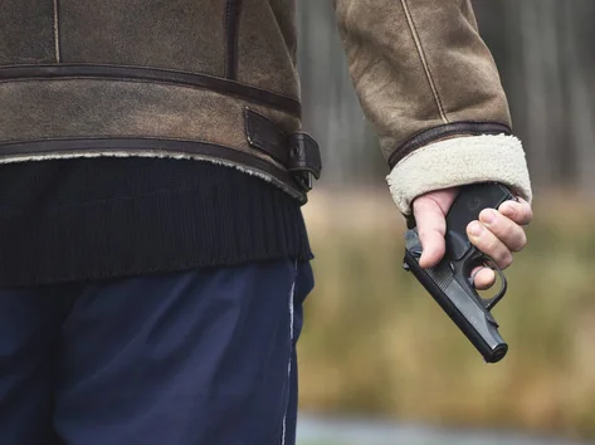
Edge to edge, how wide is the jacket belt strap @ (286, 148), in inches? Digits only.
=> 1.3
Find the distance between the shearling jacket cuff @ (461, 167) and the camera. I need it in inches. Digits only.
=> 69.0
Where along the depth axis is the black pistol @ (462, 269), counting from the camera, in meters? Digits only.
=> 1.777
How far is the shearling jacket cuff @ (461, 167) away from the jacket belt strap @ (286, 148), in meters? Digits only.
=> 0.171
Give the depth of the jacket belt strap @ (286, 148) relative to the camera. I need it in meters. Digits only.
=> 1.793
